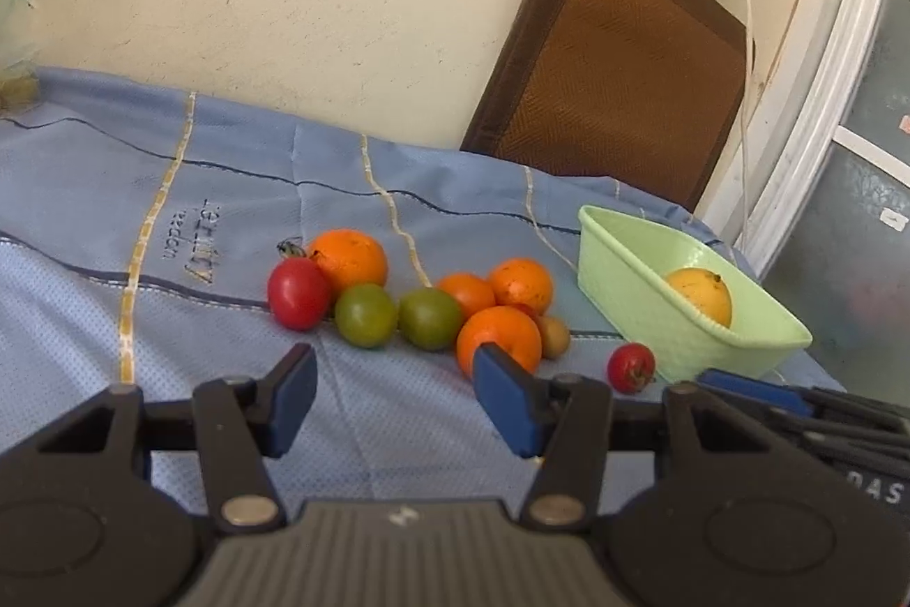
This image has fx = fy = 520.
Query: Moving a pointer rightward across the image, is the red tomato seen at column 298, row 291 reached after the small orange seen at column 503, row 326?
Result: No.
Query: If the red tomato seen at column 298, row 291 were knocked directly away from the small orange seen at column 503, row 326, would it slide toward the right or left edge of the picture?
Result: Left.
